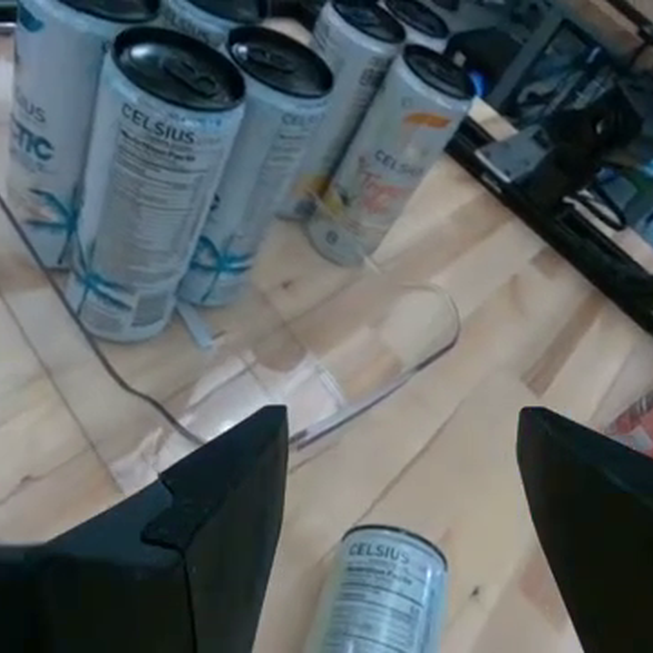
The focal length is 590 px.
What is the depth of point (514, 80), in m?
1.896
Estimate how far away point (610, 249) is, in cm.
65.0
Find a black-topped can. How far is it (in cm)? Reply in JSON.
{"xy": [289, 75], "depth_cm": 27.6}
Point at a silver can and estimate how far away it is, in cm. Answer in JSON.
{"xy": [421, 106], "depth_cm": 36.1}
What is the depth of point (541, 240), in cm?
63.6
